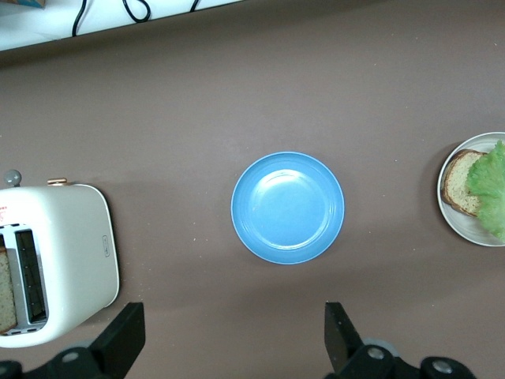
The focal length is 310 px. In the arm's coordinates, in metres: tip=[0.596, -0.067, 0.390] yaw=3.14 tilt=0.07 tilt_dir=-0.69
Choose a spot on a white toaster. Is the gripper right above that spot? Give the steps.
White toaster: at (57, 238)
Spot straight below the gripper: (261, 217)
Offset right in the image ≈ -0.279 m
Offset up in the image ≈ -0.007 m
Image right, in the arm's axes = (cos(yaw), sin(yaw)) = (cos(3.14), sin(3.14)) = (-1.000, 0.002)
Image up, in the arm's axes = (-sin(yaw), cos(yaw)) = (-0.002, -1.000)
Move = offset right × image right + offset up × image up = -0.279 × (-1.000, 0.002) + (-0.007) × (-0.002, -1.000) = (0.279, 0.006) m
New position = tip + move = (0.596, -0.067) + (0.279, 0.006) = (0.875, -0.061) m
Length of the move = √(0.279² + 0.006²) = 0.279 m
Lined up (within 0.02 m)? 0.279 ≥ 0.02, so no
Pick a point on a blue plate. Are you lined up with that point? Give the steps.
Blue plate: at (288, 197)
Spot straight below the gripper: (261, 217)
Offset right in the image ≈ 0.049 m
Offset up in the image ≈ 0.036 m
Image right, in the arm's axes = (cos(yaw), sin(yaw)) = (cos(3.14), sin(3.14)) = (-1.000, 0.002)
Image up, in the arm's axes = (-sin(yaw), cos(yaw)) = (-0.002, -1.000)
Move = offset right × image right + offset up × image up = 0.049 × (-1.000, 0.002) + 0.036 × (-0.002, -1.000) = (-0.049, -0.036) m
New position = tip + move = (0.596, -0.067) + (-0.049, -0.036) = (0.547, -0.103) m
Length of the move = √((-0.049)² + (-0.036)²) = 0.061 m
Lined up (within 0.02 m)? 0.061 ≥ 0.02, so no
